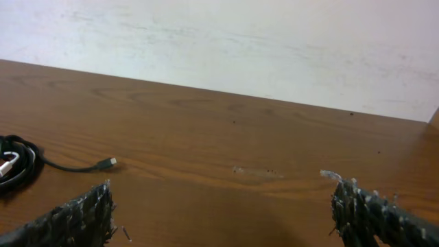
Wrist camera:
### How far should the hand move laterally to line up with the coil @ 15,167, in cm? Just the number. Count left as positive.
+26.0

### how far in front of the tool tip is the coil @ 15,167, along the approach
Give it in cm. Just the number.
16.0

